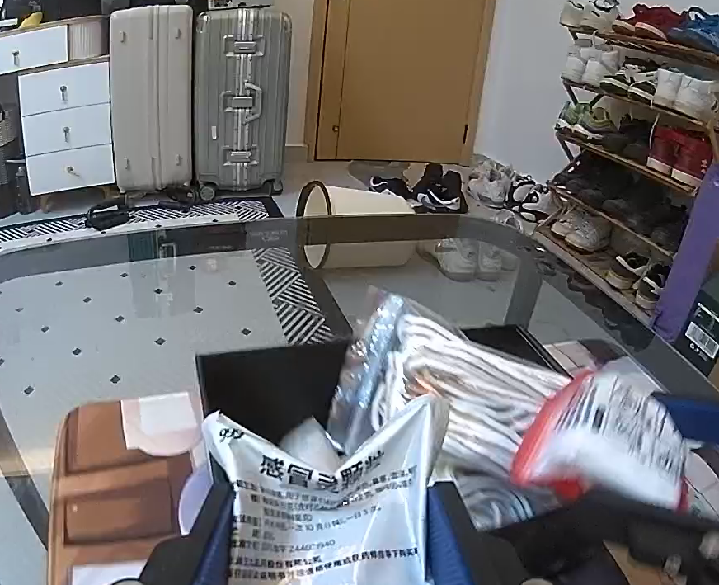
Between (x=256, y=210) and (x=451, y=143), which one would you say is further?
(x=451, y=143)

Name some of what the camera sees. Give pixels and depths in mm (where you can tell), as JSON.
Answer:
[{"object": "black open box", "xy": [272, 386], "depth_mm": 233}, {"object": "silver foil packet", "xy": [332, 525], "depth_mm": 119}, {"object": "glass table", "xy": [91, 311]}]

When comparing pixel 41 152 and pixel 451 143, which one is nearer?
pixel 41 152

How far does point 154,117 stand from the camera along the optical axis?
1.653 meters

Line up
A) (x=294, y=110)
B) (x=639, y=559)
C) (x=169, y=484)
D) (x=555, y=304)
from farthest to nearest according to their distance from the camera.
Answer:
(x=294, y=110) → (x=555, y=304) → (x=169, y=484) → (x=639, y=559)

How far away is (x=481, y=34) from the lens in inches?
94.37

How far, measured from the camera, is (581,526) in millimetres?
134

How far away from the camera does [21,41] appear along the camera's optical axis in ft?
4.314

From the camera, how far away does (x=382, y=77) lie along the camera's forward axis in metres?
2.369

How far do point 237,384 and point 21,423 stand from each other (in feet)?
0.541

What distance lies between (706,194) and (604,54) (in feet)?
2.056

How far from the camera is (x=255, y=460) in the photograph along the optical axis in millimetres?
122

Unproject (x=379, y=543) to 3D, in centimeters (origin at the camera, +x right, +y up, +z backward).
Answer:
(0.6, -6.2, -11.6)

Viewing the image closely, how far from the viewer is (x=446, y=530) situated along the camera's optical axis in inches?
3.95

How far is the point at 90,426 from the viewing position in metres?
0.262

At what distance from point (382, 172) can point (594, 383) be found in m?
2.336

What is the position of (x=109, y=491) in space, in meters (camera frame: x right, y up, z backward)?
(-0.130, -0.100, -0.224)

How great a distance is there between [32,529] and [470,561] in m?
0.227
